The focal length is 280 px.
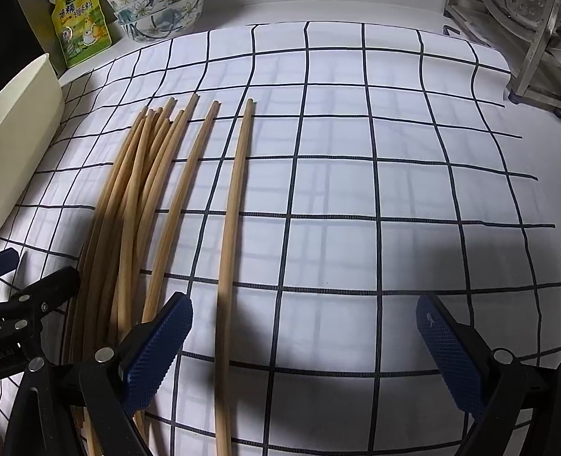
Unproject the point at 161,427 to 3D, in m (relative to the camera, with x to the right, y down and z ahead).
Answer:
(-0.062, 0.100, 0.105)

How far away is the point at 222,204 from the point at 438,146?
5.46 inches

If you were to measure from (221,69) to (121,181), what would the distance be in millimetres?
131

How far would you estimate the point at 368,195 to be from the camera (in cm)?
14.4

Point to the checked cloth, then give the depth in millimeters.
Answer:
[394,196], 142 millimeters

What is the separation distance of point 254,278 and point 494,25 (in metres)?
0.420

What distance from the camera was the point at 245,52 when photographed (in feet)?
0.688

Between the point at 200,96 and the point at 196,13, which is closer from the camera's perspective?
the point at 200,96

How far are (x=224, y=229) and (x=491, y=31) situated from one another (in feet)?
1.228

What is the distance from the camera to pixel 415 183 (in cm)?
14.3

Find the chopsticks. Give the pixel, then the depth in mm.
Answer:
(131, 215), 153 mm

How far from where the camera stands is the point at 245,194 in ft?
0.514

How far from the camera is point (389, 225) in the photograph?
0.135m

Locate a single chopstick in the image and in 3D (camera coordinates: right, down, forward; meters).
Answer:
(230, 260), at (-0.025, 0.016, 0.136)

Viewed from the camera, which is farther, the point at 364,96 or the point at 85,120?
the point at 85,120

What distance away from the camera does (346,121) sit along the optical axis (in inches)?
6.75

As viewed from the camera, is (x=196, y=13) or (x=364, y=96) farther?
(x=196, y=13)

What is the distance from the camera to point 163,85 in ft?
0.737

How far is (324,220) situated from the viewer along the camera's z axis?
14.2 cm

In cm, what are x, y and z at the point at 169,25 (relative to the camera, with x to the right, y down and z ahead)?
(-13.5, -23.2, 24.2)
